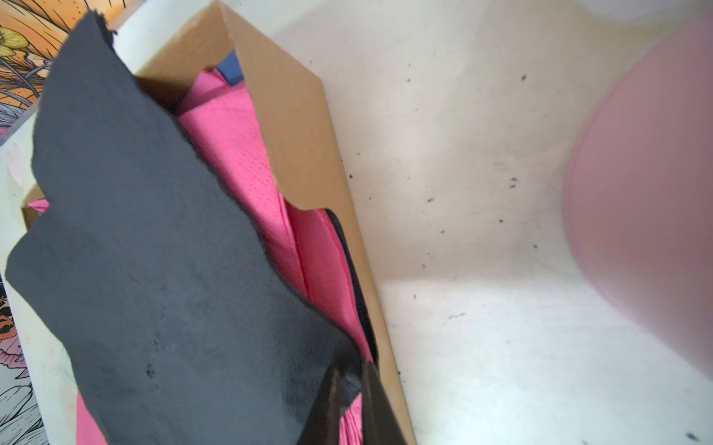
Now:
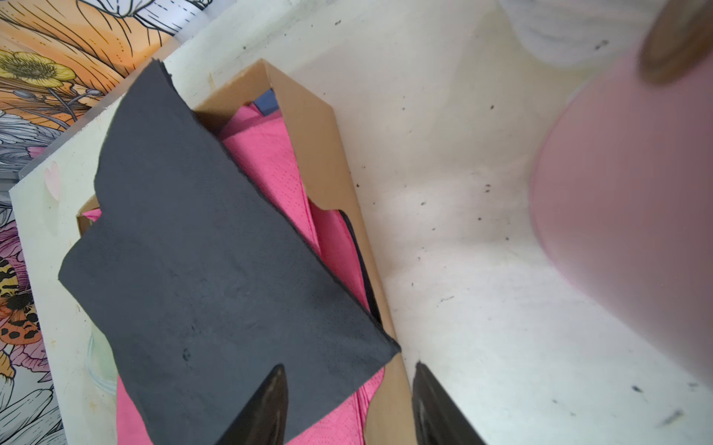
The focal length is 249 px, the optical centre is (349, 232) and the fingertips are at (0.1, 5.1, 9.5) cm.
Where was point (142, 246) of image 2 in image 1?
[95, 245]
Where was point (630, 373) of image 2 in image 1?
[683, 416]
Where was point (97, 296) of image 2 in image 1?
[48, 301]
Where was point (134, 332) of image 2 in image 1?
[94, 341]
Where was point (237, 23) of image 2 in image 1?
out of view
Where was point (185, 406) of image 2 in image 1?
[152, 426]
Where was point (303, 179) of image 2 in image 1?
[275, 169]
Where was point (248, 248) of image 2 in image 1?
[212, 254]
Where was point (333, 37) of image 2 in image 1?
out of view
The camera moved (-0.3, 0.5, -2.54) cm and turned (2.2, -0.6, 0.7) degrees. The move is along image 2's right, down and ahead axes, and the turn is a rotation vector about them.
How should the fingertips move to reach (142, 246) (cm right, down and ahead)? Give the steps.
In image 1: (95, 245)
Lens distortion: small
Without the rotation = (95, 245) rotated by (-2.2, 0.6, -0.7) degrees = (100, 257)
Disparity in x = 100 - 142 = -42 px
Pixels from centre = 100 - 349 = -249 px
Depth = (focal length * move right - pixels from centre * move ahead) / disparity = (249 * (-0.3) - (-249) * (-2.54)) / (-42) = (-74.7 - 632.46) / (-42) = -707.16 / (-42) = 16.8 cm
Right of the camera = (x - centre x) * depth / focal length = (142 - 349) * 16.8 / 249 = -14.0 cm
Down from the camera = (y - centre y) * depth / focal length = (246 - 232) * 16.8 / 249 = 0.9 cm
From the fingertips = (right, down, depth) - fingertips = (-14.0, 0.9, 16.8) - (0.1, 5.1, 9.5) = (-14.1, -4.2, 7.3) cm
Would the fingertips close on that exact spot? no
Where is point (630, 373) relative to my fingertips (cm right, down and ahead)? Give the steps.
In image 1: (683, 416)
Lens distortion: small
Without the rotation = (683, 416) rotated by (-2.2, 0.6, -0.7) degrees = (703, 430)
Disparity in x = 703 - 630 = 73 px
Pixels from centre = 703 - 349 = 354 px
Depth = (focal length * move right - pixels from centre * move ahead) / disparity = (249 * (-0.3) - 354 * (-2.54)) / 73 = (-74.7 - (-899.16)) / 73 = 824.46 / 73 = 11.3 cm
Right of the camera ~ 12.8 cm
Down from the camera ~ 5.9 cm
From the fingertips = (right, down, depth) - fingertips = (12.8, 5.9, 11.3) - (0.1, 5.1, 9.5) = (12.7, 0.8, 1.8) cm
Would the fingertips close on that exact spot? no
